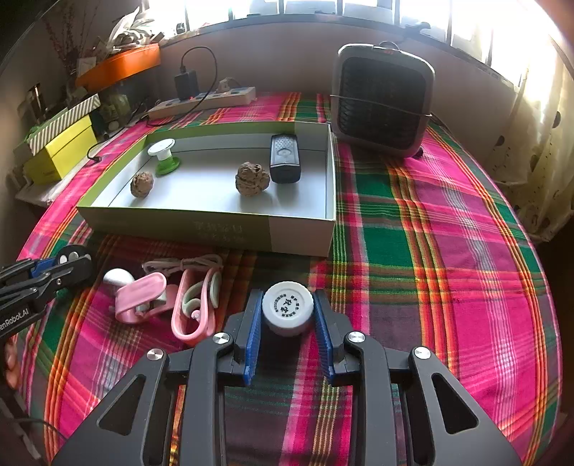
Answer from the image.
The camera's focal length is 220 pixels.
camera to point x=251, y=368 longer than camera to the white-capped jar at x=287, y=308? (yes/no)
no
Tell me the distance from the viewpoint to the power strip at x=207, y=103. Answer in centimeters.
Roughly 37.6 cm from the viewpoint.
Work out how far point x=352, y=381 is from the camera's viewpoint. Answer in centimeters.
Looks like 6.6 cm.
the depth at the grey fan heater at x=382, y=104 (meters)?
I'd say 0.185 m.
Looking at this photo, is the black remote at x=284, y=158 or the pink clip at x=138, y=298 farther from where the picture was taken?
The black remote, it's more distant.
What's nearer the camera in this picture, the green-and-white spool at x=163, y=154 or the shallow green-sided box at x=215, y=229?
The shallow green-sided box is the nearer one.
